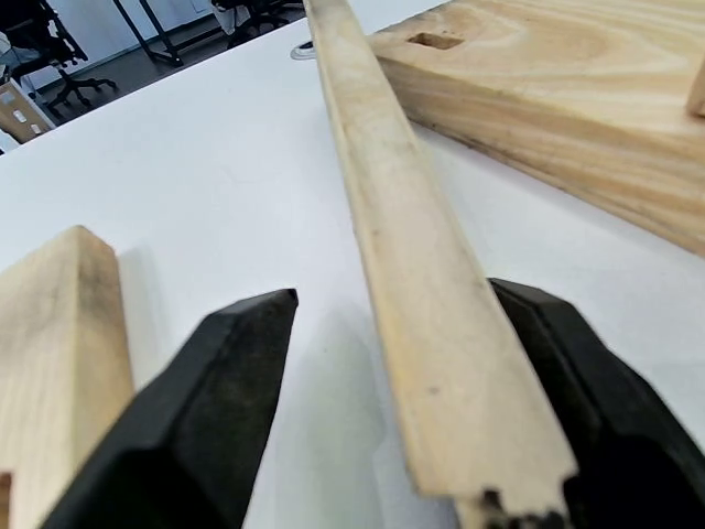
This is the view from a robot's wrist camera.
Out of the spot at pixel [75, 398] and the spot at pixel [281, 315], which one is the farther away? -> the spot at pixel [75, 398]
Out of the spot at pixel [214, 345] and the spot at pixel [143, 327], which one is the farther away? -> the spot at pixel [143, 327]
Out of the spot at pixel [366, 150] and the spot at pixel [440, 262], which one is the farther away? -> the spot at pixel [366, 150]
Estimate depth: the spot at pixel [408, 174]. -> roughly 9.2 cm
